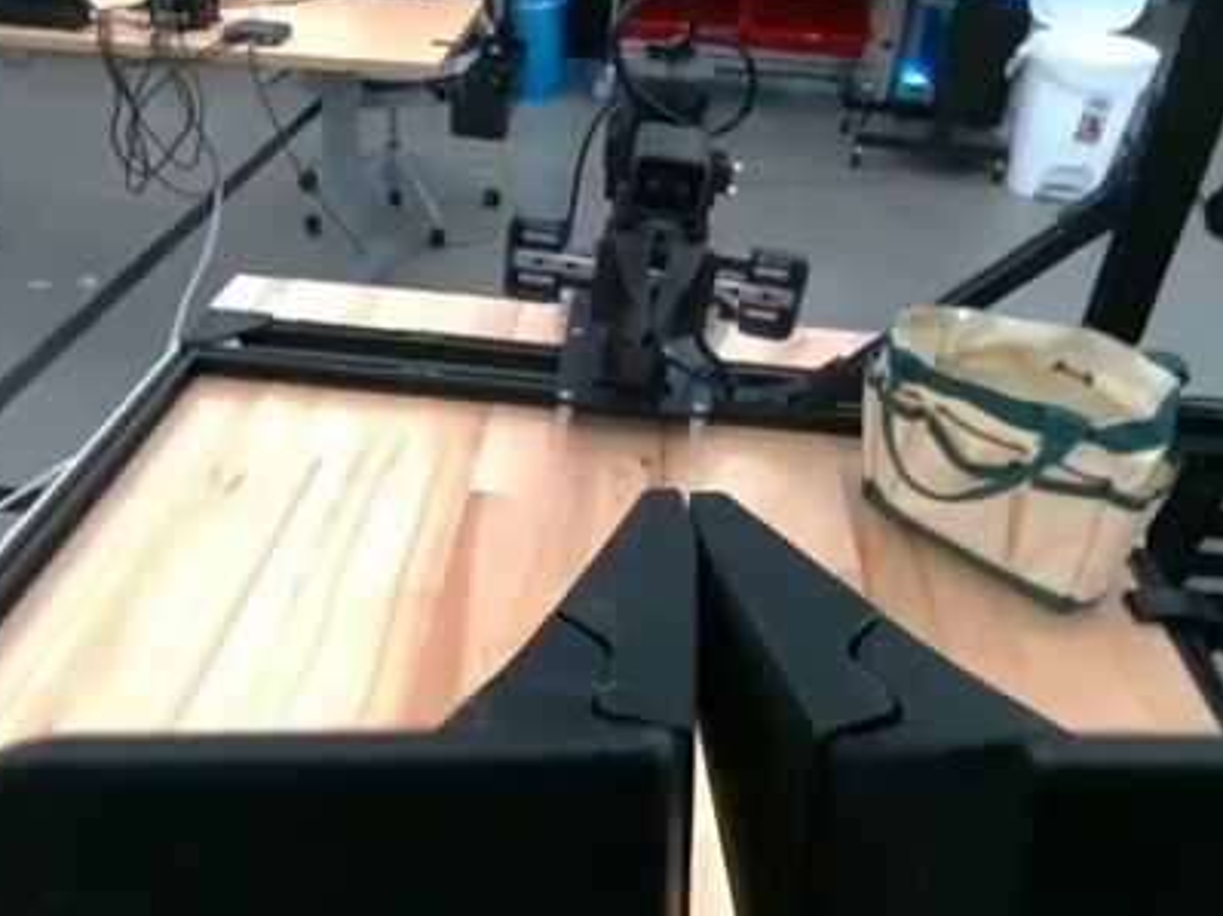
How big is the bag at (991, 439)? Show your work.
Physical size ≈ 19.3 cm
Endpoints: (865, 395), (1163, 499)
Size in the image = √((1163 - 865)² + (499 - 395)²) = 316 px
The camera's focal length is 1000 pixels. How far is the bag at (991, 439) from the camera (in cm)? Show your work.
Distance from the camera = focal length × physical size / size in the image = 1000 × 19.3 / 316 = 61.1 cm
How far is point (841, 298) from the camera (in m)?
3.02
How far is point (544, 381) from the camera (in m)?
0.83
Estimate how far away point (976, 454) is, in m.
0.63
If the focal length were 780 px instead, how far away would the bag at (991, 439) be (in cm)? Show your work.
Distance from the camera = focal length × physical size / size in the image = 780 × 19.3 / 316 = 47.6 cm
